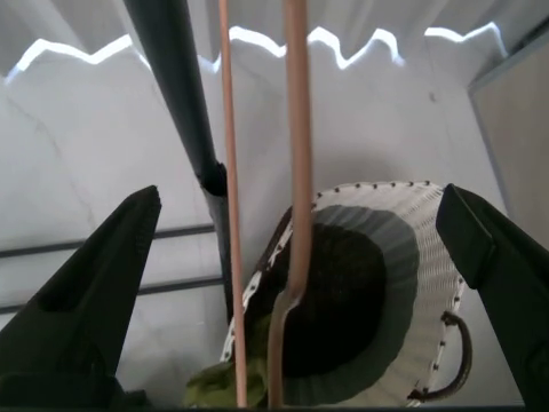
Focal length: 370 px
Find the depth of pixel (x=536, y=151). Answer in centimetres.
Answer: approx. 103.8 cm
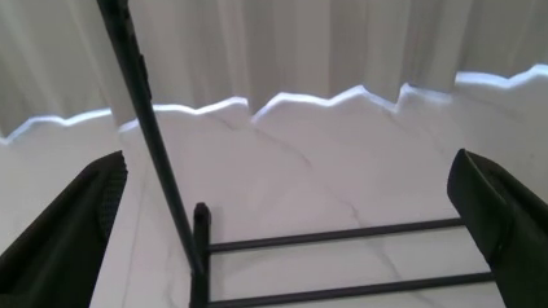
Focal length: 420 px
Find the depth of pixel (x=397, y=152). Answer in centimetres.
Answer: approx. 115.6 cm
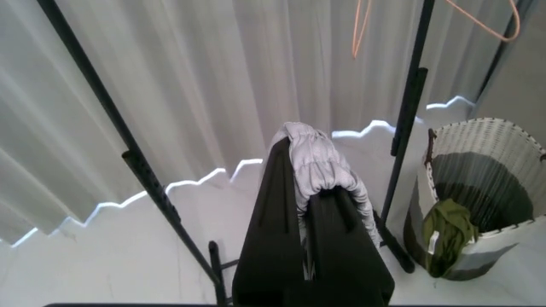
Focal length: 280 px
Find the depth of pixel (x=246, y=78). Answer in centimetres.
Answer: approx. 125.7 cm
